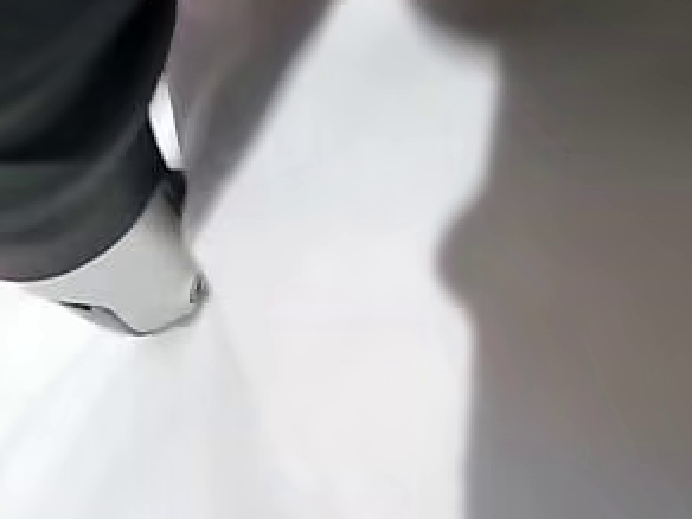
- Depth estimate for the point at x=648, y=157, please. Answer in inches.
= 4.1
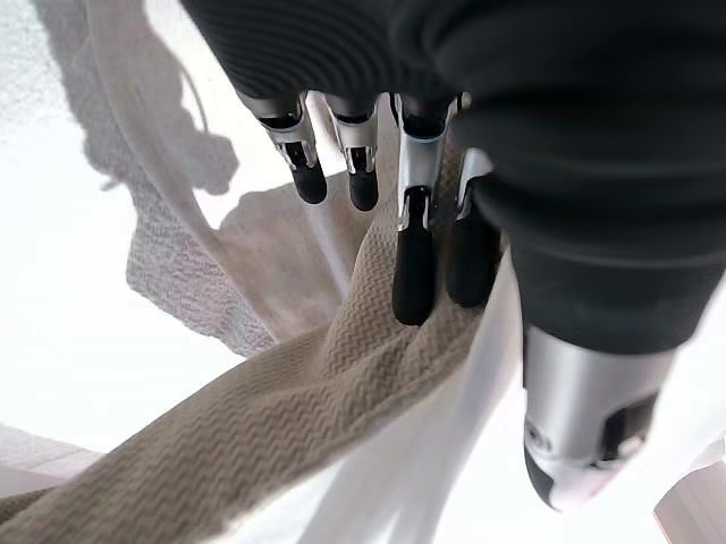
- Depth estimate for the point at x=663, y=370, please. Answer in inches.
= 2.7
